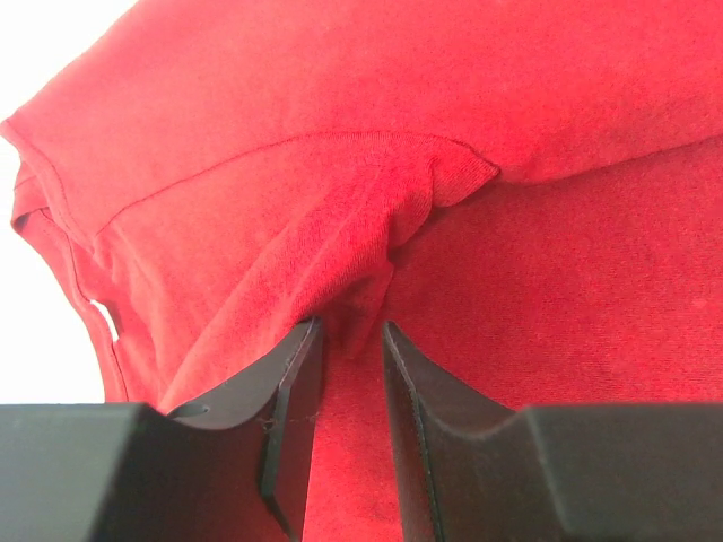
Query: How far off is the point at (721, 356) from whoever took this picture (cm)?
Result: I'd say 11.3 centimetres.
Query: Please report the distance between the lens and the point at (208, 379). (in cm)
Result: About 19.1 centimetres.
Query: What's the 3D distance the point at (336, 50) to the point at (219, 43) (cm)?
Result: Roughly 5.7 centimetres in a straight line.
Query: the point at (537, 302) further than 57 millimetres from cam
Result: yes
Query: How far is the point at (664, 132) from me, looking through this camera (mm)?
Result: Estimated at 106 millimetres.
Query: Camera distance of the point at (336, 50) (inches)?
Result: 6.0 inches.
